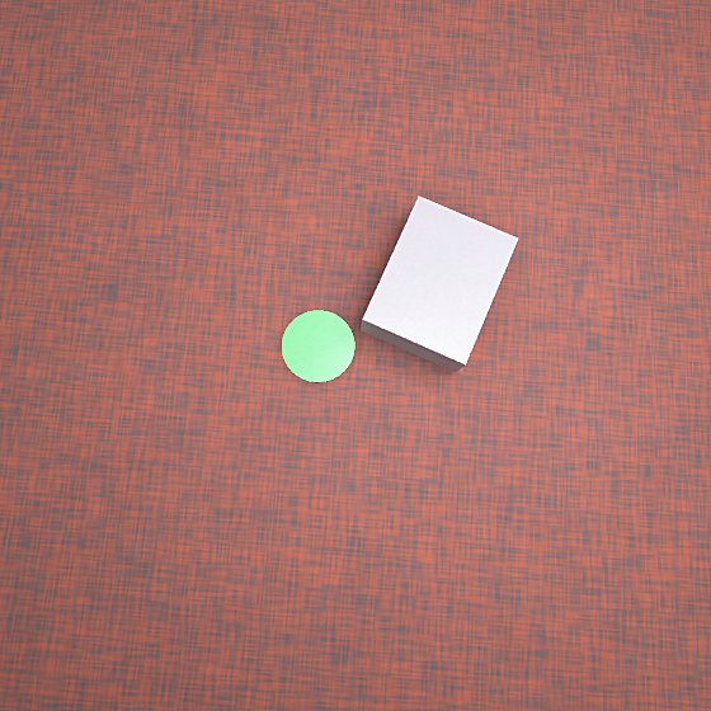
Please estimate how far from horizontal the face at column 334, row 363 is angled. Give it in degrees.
0°
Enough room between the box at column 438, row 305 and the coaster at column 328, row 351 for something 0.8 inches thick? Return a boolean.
False
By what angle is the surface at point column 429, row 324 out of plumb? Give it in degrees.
90°
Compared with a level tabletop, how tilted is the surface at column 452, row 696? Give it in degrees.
0°
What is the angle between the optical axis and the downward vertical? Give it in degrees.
10°
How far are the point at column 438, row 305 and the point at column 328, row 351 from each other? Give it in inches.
5.9 inches
